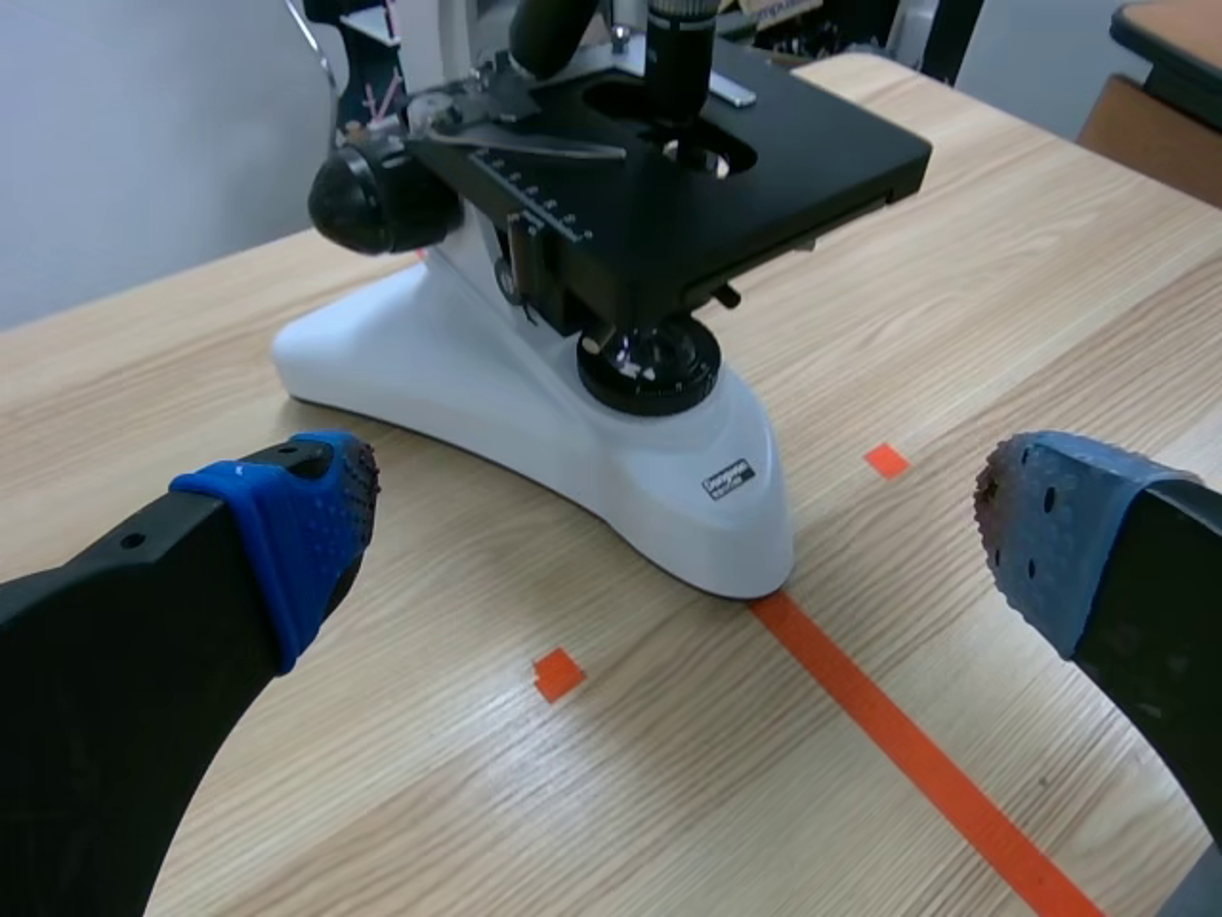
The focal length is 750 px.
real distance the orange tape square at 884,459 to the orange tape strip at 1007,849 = 19.9 cm
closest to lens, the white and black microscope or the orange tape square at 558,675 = the white and black microscope
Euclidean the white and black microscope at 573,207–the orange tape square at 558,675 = 19.7 cm
